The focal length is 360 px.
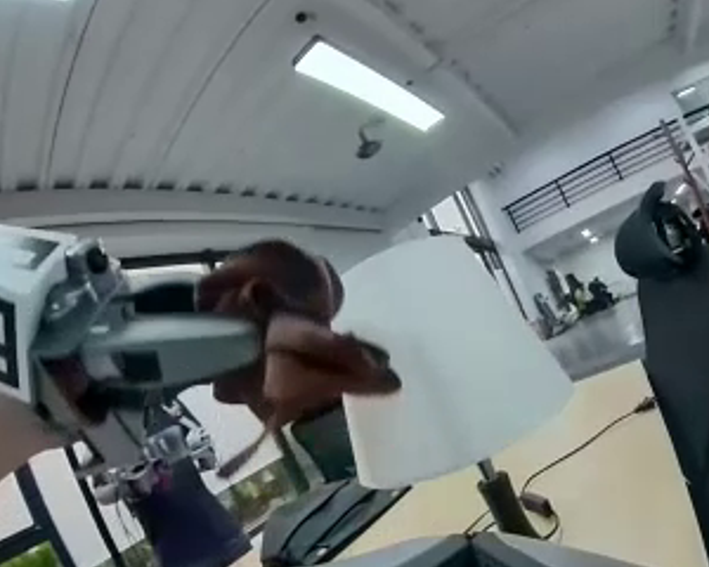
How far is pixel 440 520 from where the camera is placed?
51.4cm

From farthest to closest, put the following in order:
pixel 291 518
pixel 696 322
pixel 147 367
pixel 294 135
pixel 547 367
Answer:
pixel 294 135
pixel 291 518
pixel 696 322
pixel 547 367
pixel 147 367

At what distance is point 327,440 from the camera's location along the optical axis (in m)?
2.134

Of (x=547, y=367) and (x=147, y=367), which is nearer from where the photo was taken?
(x=147, y=367)

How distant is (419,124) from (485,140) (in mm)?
1556

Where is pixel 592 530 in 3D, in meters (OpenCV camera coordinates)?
(0.259, 0.282, 0.281)

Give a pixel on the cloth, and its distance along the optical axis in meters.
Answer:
(287, 331), 0.192 meters

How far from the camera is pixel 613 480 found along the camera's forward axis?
350 millimetres

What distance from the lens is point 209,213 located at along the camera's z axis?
292.4cm

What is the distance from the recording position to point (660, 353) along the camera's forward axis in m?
0.579

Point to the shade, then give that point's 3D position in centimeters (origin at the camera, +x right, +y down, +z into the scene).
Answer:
[452,355], at (6.6, 4.9, 23.6)

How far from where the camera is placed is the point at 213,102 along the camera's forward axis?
2.199 m

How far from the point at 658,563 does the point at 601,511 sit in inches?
5.20

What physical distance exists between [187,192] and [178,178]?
171 mm

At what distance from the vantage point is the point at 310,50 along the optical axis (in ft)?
5.437

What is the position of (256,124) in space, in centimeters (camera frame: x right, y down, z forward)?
(-69.7, -108.6, 252.6)

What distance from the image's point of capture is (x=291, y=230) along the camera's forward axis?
362.5 centimetres

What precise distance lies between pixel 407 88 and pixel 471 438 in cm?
234.5

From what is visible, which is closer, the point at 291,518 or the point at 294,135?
the point at 291,518
